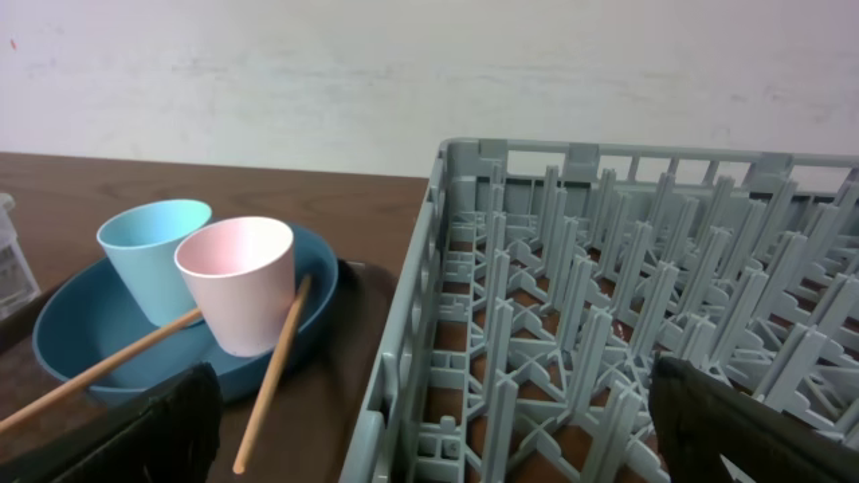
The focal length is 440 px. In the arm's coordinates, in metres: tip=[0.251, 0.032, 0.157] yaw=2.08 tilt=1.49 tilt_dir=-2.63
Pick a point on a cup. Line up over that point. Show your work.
Cup: pixel (236, 255)
Spot straight below the gripper: below the image
Error right in the image: about -0.144 m
Error up in the image: about 0.213 m
Image right, in the arm's axes = (cos(yaw), sin(yaw)) = (cos(2.08), sin(2.08)) = (-0.487, 0.873)
Image up, in the arm's axes = (-sin(yaw), cos(yaw)) = (-0.873, -0.487)
Move = error right * image right + error up * image up = -0.144 * (-0.487, 0.873) + 0.213 * (-0.873, -0.487) = (-0.116, -0.229) m
New position = tip + move = (0.251, 0.032) + (-0.116, -0.229) = (0.135, -0.197) m
Length of the move = sqrt((-0.116)^2 + (-0.229)^2) = 0.257 m
Lined up before the move (within 0.02 m)? 0.257 >= 0.02, so no
